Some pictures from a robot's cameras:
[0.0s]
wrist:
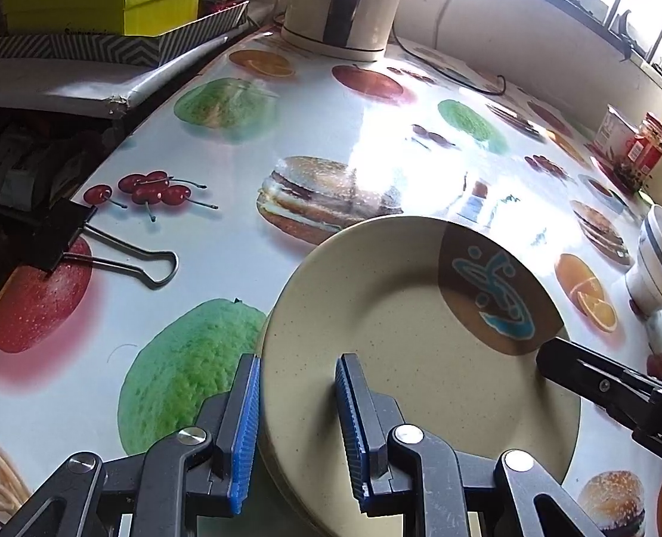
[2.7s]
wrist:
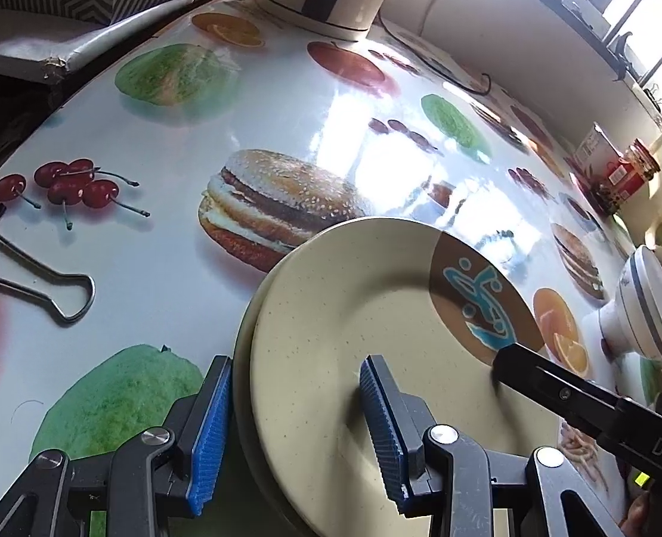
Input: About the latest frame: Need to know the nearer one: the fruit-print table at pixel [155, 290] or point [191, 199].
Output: The fruit-print table at pixel [155, 290] is the nearer one.
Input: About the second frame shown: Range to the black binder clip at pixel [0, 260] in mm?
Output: Depth: 107 mm.
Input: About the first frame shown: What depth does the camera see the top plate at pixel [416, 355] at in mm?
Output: 141 mm, roughly.
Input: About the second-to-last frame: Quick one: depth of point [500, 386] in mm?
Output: Estimated at 143 mm.
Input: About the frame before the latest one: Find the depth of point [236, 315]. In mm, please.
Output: Looks like 167 mm.
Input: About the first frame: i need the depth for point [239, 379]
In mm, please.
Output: About 101 mm from the camera.
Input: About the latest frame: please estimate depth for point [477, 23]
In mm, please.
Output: Roughly 515 mm.
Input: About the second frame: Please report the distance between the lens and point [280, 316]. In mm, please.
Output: The camera is 117 mm from point [280, 316].
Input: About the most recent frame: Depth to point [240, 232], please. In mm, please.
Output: 166 mm or so.
